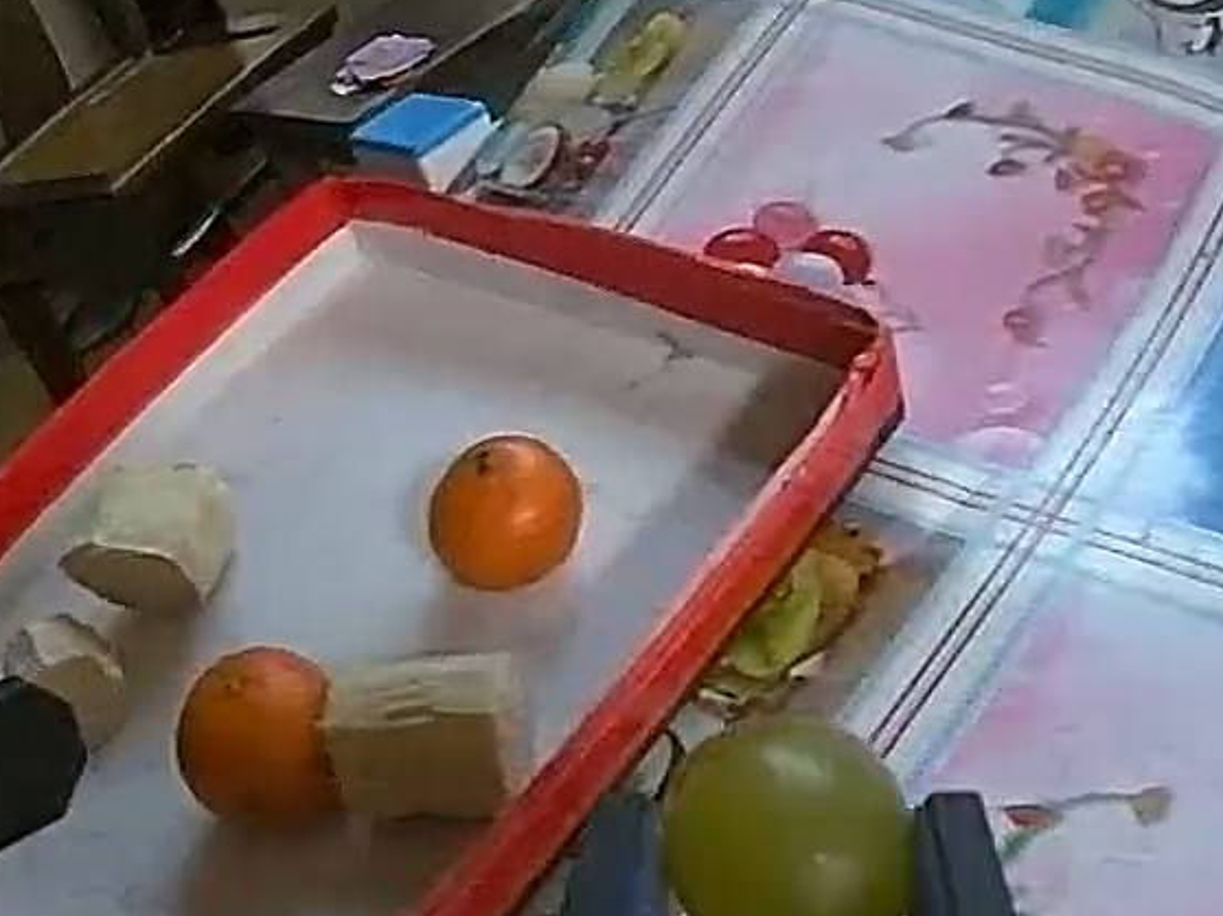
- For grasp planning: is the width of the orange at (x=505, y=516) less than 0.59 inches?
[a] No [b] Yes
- [a]
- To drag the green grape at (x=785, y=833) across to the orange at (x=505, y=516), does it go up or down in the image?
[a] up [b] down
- [a]
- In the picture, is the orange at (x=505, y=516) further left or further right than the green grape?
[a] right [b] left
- [b]
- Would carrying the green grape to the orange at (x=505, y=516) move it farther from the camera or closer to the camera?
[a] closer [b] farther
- [b]
